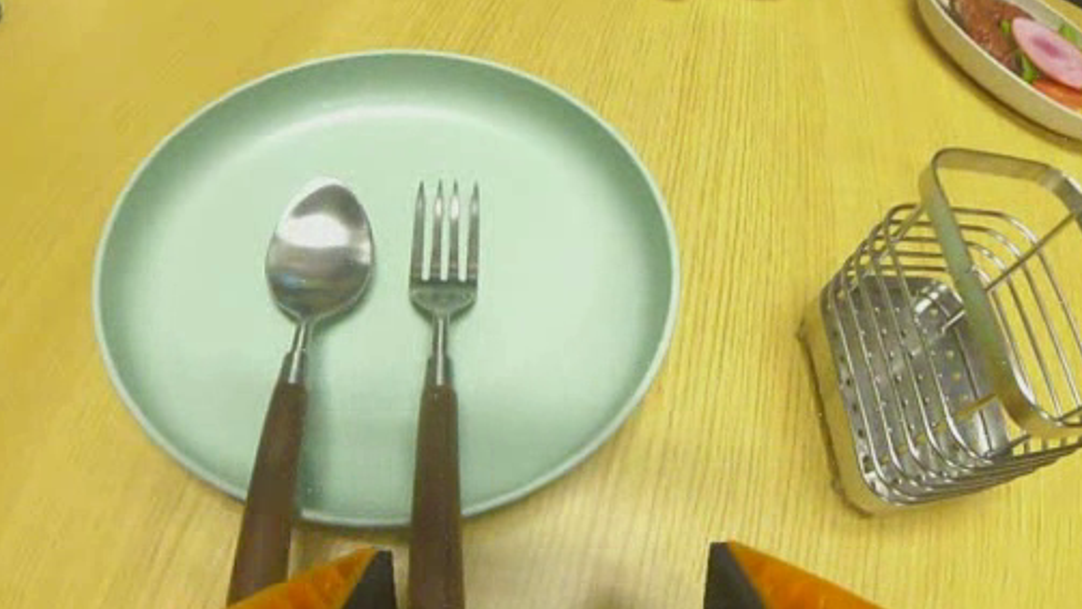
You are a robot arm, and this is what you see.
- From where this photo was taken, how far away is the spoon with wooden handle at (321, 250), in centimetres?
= 24.4
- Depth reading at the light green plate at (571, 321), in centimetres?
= 24.7
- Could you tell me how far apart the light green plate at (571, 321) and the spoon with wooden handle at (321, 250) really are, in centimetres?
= 9.4
